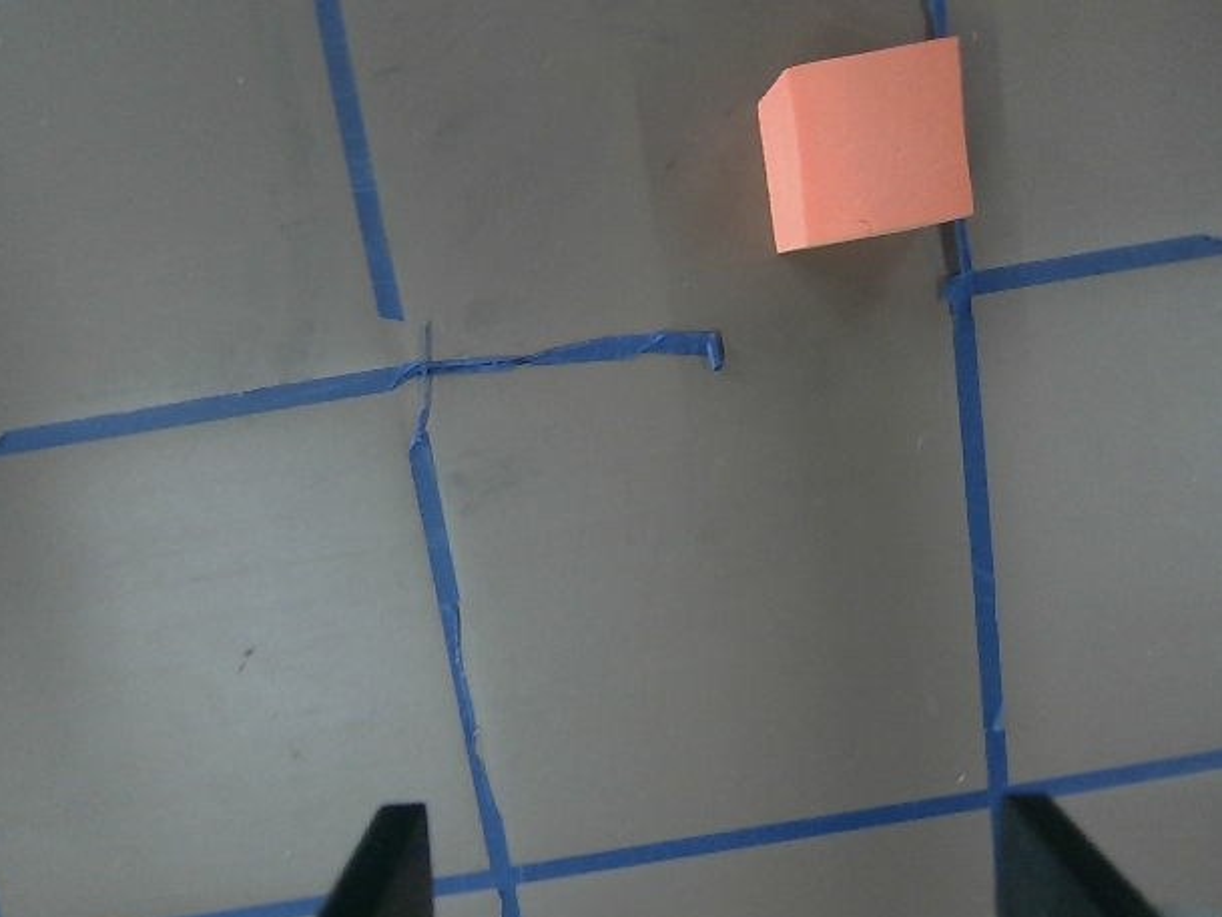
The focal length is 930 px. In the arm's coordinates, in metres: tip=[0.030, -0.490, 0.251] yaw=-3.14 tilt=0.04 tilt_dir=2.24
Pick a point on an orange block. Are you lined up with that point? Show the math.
Orange block: at (863, 131)
Going straight down, the gripper lands at: (656, 537)
Gap right in the image ≈ 0.072 m
Gap up in the image ≈ 0.156 m
Image right, in the arm's axes = (cos(yaw), sin(yaw)) = (cos(-3.14), sin(-3.14)) = (-1.000, -0.002)
Image up, in the arm's axes = (-sin(yaw), cos(yaw)) = (0.002, -1.000)
Move = gap right · image right + gap up · image up = 0.072 · (-1.000, -0.002) + 0.156 · (0.002, -1.000) = (-0.072, -0.156) m
Target = tip + move = (0.030, -0.490) + (-0.072, -0.156) = (-0.042, -0.646) m
Length of the move = √((-0.072)² + (-0.156)²) = 0.172 m
Lined up (within 0.02 m)? 0.172 ≥ 0.02, so no
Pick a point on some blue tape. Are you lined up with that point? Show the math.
Blue tape: at (350, 129)
Going straight down, the gripper lands at: (656, 537)
Gap right in the image ≈ -0.122 m
Gap up in the image ≈ 0.173 m
Image right, in the arm's axes = (cos(yaw), sin(yaw)) = (cos(-3.14), sin(-3.14)) = (-1.000, -0.002)
Image up, in the arm's axes = (-sin(yaw), cos(yaw)) = (0.002, -1.000)
Move = gap right · image right + gap up · image up = -0.122 · (-1.000, -0.002) + 0.173 · (0.002, -1.000) = (0.122, -0.173) m
Target = tip + move = (0.030, -0.490) + (0.122, -0.173) = (0.152, -0.663) m
Length of the move = √(0.122² + (-0.173)²) = 0.212 m
Lined up (within 0.02 m)? 0.212 ≥ 0.02, so no
